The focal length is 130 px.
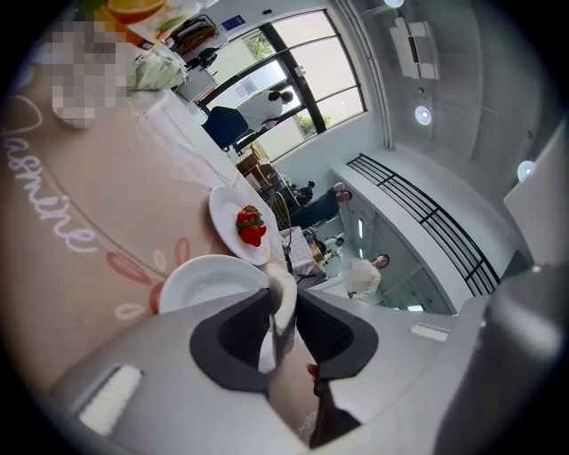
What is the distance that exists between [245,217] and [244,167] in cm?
314.2

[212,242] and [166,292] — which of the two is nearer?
[166,292]

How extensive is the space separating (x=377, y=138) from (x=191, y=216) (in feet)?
18.606

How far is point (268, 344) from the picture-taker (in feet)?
0.411

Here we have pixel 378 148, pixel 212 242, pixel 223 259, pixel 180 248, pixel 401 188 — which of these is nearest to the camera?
pixel 180 248

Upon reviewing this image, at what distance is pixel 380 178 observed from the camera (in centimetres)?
323.4

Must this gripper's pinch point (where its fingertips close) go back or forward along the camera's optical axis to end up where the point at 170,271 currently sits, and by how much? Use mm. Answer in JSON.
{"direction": "back", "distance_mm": 26}

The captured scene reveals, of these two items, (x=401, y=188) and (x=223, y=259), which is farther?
(x=401, y=188)

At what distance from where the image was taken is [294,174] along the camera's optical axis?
404.9cm

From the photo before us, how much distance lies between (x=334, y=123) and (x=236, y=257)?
475.9 centimetres

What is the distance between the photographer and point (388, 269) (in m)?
3.400

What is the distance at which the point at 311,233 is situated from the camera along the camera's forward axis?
1686 millimetres

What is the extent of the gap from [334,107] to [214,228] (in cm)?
472.6

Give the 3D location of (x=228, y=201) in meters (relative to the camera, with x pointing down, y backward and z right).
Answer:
(-0.039, -0.215, -0.094)

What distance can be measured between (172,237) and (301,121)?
4.346 m

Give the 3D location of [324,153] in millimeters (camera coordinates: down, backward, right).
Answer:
(-2204, -3789, 1271)

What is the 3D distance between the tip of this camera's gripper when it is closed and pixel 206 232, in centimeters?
11.4

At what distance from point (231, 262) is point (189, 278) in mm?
53

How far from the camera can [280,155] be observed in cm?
381.8

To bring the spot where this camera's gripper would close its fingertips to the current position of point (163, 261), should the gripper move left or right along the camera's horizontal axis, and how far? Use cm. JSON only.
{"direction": "left", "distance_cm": 10.2}

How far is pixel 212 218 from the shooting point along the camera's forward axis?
0.151m

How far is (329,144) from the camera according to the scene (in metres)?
3.624

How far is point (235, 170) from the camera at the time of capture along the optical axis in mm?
333

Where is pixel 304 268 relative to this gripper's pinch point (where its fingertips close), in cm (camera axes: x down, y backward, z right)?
(43.9, -131.6, 21.8)

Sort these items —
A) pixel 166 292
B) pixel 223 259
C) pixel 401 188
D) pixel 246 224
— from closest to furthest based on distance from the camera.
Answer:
pixel 166 292 → pixel 223 259 → pixel 246 224 → pixel 401 188

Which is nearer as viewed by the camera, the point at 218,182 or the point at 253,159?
the point at 218,182

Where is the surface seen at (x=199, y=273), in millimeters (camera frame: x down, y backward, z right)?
(41, -97, -70)
